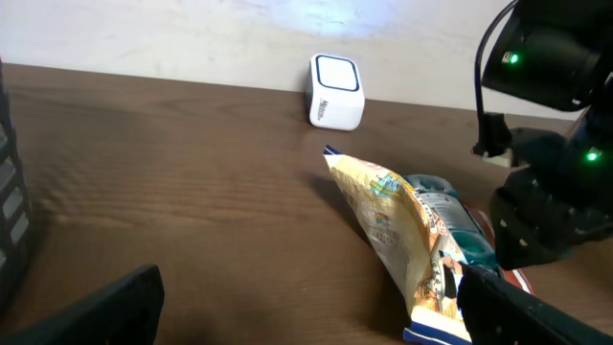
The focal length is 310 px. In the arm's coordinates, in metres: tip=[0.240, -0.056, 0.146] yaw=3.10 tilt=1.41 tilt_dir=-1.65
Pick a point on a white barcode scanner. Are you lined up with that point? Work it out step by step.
White barcode scanner: pixel (335, 91)
Spot straight below the gripper: below the image
Gap right in the image ≈ 0.065 m
Gap up in the image ≈ 0.422 m
Image right, in the arm's axes = (cos(yaw), sin(yaw)) = (cos(3.10), sin(3.10)) = (-0.999, 0.042)
Image up, in the arm's axes = (-sin(yaw), cos(yaw)) = (-0.042, -0.999)
Move = gap right * image right + gap up * image up = 0.065 * (-0.999, 0.042) + 0.422 * (-0.042, -0.999) = (-0.083, -0.419) m
Goal = tip + move = (0.240, -0.056) + (-0.083, -0.419) = (0.157, -0.475) m
Distance to move = sqrt((-0.083)^2 + (-0.419)^2) = 0.427 m
Lined up (within 0.02 m)? 0.427 >= 0.02, so no
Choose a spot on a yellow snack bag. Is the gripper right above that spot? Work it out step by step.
Yellow snack bag: pixel (418, 250)
Spot straight below the gripper: below the image
Gap right in the image ≈ 0.103 m
Gap up in the image ≈ 0.098 m
Image right, in the arm's axes = (cos(yaw), sin(yaw)) = (cos(3.10), sin(3.10)) = (-0.999, 0.042)
Image up, in the arm's axes = (-sin(yaw), cos(yaw)) = (-0.042, -0.999)
Move = gap right * image right + gap up * image up = 0.103 * (-0.999, 0.042) + 0.098 * (-0.042, -0.999) = (-0.107, -0.094) m
Goal = tip + move = (0.240, -0.056) + (-0.107, -0.094) = (0.133, -0.150) m
Distance to move = sqrt((-0.107)^2 + (-0.094)^2) = 0.142 m
Lined up (within 0.02 m)? 0.142 >= 0.02, so no
